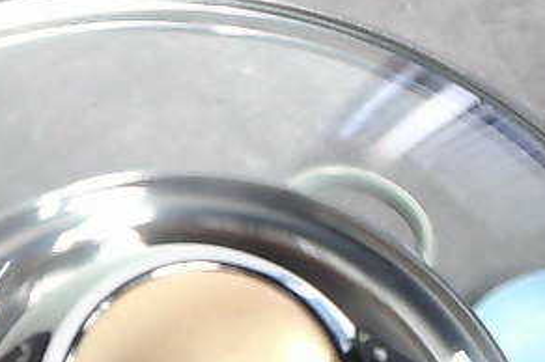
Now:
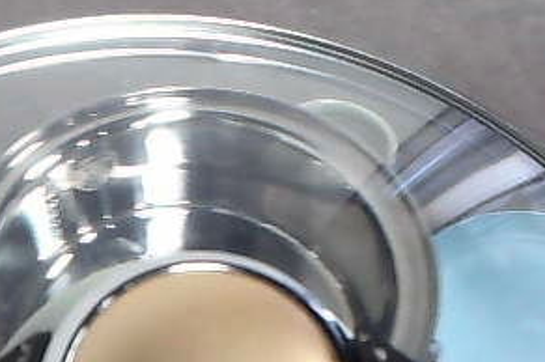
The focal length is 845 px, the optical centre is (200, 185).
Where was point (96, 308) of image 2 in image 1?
moved
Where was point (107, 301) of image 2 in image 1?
moved
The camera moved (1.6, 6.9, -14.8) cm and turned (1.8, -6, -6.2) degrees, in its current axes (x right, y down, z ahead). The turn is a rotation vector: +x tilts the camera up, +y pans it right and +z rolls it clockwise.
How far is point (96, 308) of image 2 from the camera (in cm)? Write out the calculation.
Same point in image 1: it moved, so can't triangulate
Estimated depth ≈ 11.5 cm
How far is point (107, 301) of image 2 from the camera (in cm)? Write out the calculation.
Same point in image 1: it moved, so can't triangulate
Estimated depth ≈ 11.5 cm
